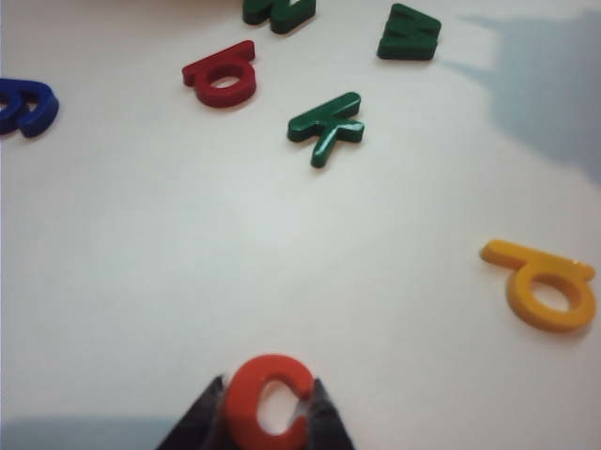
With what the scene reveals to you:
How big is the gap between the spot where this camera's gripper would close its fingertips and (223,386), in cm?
1.9

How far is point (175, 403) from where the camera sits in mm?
107

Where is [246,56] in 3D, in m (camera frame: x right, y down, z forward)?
(-0.025, -0.068, 0.170)

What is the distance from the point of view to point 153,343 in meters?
0.114

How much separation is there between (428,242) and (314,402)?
0.068 m

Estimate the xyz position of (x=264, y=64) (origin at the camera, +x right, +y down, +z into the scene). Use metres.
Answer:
(-0.018, -0.066, 0.173)

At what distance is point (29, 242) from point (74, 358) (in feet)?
0.130

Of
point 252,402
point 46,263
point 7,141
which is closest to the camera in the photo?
point 252,402

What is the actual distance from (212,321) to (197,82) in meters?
0.089

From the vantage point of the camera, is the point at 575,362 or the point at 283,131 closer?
the point at 575,362

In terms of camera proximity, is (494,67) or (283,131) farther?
(494,67)

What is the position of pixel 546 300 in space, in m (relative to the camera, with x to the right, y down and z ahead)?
(0.071, 0.022, 0.128)

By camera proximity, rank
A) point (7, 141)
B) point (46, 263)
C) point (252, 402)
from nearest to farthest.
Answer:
point (252, 402) → point (46, 263) → point (7, 141)

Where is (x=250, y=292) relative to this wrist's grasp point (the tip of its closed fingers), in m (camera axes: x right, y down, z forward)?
(-0.008, -0.019, 0.028)

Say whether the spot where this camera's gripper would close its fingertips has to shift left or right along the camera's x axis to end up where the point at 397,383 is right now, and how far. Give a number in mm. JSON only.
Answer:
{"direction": "right", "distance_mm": 33}

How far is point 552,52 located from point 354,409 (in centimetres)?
17.8

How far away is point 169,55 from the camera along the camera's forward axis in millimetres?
171

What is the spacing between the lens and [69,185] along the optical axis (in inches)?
5.40

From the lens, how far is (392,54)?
0.179m

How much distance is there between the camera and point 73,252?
0.125 m

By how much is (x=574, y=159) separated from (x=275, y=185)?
11.1cm

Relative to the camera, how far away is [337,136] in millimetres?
153

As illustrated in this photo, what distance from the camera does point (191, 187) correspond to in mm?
140

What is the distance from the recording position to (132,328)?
0.379ft

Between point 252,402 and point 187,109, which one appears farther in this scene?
point 187,109

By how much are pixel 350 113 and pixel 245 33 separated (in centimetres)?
6.2
